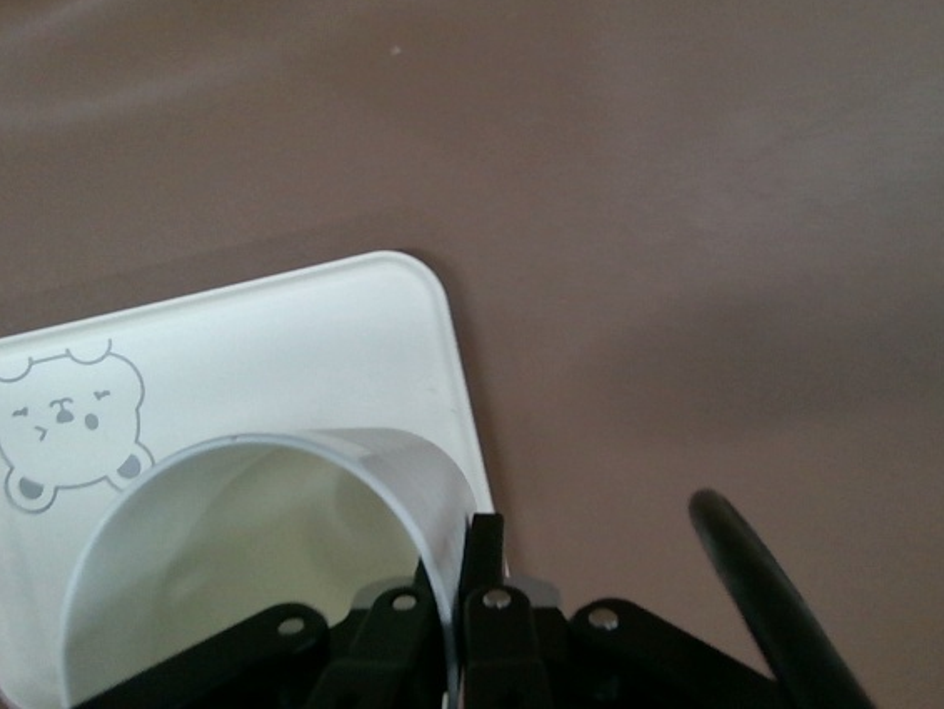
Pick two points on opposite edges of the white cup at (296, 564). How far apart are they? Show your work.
Physical span: about 7.5 cm
Endpoints: (75, 569), (460, 562)
Apparent span = sqrt((460 - 75)^2 + (569 - 562)^2) = 385 px
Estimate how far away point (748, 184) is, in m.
0.339
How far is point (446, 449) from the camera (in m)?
0.355
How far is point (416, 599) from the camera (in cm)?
11.7
